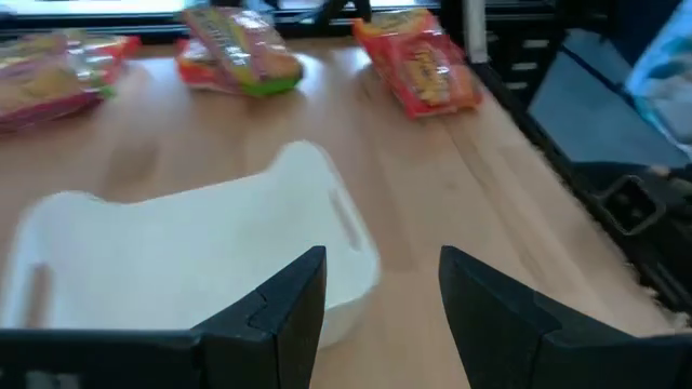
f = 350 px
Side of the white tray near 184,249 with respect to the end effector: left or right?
left
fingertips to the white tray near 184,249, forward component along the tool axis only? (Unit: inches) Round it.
7 inches
